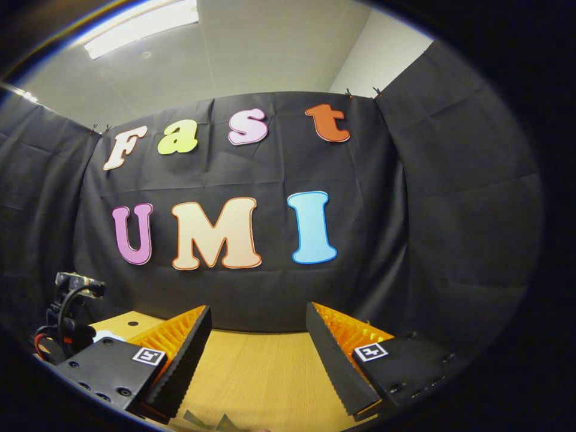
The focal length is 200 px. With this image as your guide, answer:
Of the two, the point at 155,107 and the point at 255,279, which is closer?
the point at 255,279

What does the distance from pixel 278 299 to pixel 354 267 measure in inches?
13.34

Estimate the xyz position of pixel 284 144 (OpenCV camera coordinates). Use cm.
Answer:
(-0.6, -37.7, 84.0)

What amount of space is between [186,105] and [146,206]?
75.7cm

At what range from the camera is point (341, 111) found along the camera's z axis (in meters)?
0.893

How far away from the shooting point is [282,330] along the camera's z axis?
0.687 m

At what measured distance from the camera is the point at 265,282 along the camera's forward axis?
2.302 feet

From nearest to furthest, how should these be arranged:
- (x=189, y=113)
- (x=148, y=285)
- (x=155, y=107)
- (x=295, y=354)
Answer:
1. (x=295, y=354)
2. (x=148, y=285)
3. (x=189, y=113)
4. (x=155, y=107)

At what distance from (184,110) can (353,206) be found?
3.634ft

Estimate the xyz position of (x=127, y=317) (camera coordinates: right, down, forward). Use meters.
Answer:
(-0.788, 0.596, 0.578)

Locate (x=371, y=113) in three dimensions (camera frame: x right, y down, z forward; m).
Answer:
(0.515, -0.671, 0.892)

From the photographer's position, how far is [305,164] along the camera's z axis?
2.707 ft

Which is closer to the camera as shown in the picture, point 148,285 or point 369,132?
point 148,285

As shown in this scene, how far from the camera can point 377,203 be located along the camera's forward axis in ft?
2.578

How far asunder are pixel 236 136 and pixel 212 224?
0.495 m

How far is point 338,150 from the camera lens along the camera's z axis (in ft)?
2.755

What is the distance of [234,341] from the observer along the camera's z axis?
0.603 m

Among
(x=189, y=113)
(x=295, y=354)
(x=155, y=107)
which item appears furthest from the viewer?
(x=155, y=107)

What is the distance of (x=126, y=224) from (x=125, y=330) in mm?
595

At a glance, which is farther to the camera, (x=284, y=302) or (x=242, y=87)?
(x=242, y=87)

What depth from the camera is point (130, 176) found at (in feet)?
2.460

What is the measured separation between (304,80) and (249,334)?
2831mm

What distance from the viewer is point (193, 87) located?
5.615ft
